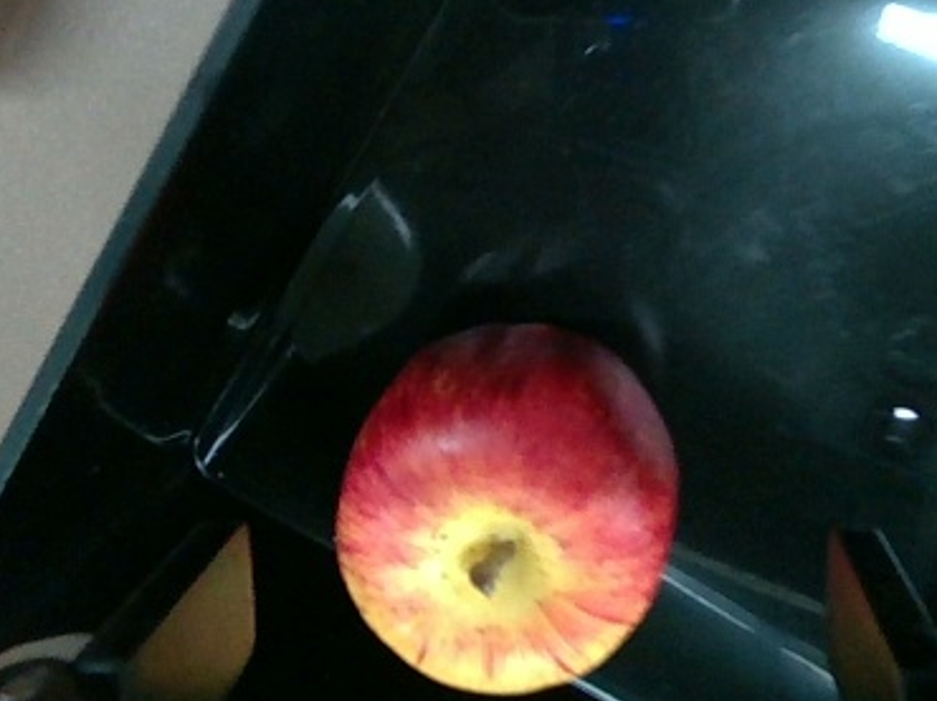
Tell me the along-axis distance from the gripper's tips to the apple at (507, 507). 1.9 cm
